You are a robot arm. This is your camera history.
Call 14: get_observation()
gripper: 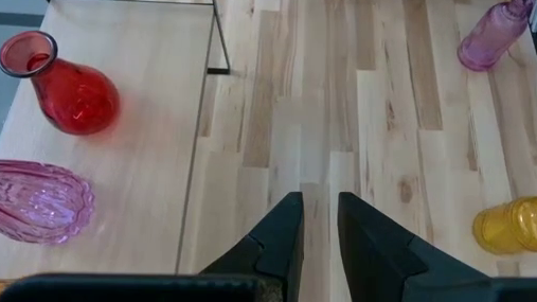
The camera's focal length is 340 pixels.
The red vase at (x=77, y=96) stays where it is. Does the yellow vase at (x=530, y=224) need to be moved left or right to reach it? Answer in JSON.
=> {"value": "left"}
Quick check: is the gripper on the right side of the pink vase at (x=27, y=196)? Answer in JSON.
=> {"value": true}
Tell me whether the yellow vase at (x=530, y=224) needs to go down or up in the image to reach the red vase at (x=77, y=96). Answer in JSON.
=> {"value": "up"}
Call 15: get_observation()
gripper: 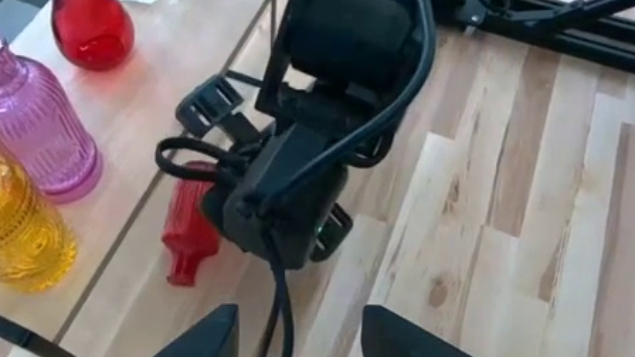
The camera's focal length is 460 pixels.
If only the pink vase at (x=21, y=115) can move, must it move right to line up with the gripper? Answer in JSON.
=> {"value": true}
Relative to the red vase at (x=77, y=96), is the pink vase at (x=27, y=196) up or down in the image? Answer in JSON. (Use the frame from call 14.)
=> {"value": "down"}
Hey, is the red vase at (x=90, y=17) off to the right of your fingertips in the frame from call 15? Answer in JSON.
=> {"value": false}
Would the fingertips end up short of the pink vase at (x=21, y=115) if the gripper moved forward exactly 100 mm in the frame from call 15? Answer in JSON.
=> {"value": true}
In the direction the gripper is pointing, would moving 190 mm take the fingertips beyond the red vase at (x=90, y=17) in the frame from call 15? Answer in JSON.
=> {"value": false}
